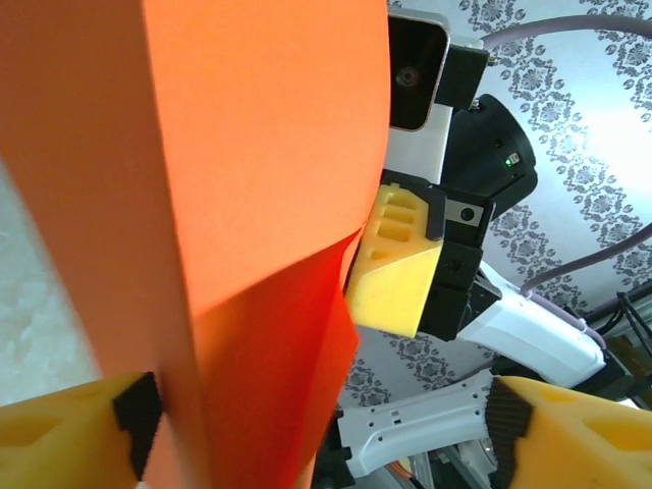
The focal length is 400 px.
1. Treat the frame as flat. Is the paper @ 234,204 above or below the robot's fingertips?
above
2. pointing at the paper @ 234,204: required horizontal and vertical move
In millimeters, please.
16 millimetres to the left, 47 millimetres up
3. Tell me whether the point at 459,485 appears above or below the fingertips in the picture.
below
